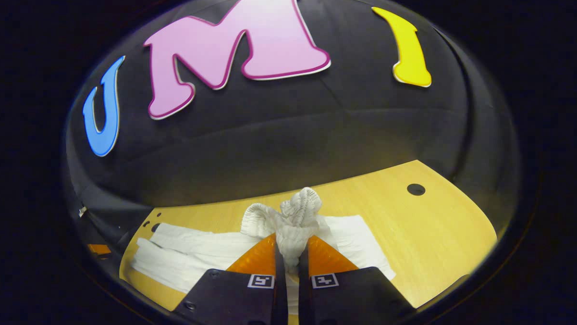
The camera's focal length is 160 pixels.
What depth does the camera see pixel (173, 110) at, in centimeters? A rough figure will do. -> It's 29 centimeters away.
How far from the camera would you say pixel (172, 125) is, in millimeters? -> Depth: 300 millimeters.
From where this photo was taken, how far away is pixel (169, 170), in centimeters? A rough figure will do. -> Around 38 centimeters.
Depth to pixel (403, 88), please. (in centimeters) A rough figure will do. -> About 30 centimeters from the camera.
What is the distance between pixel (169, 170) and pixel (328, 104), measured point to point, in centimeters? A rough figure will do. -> ~50 centimeters
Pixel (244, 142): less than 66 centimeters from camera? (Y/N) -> Y.
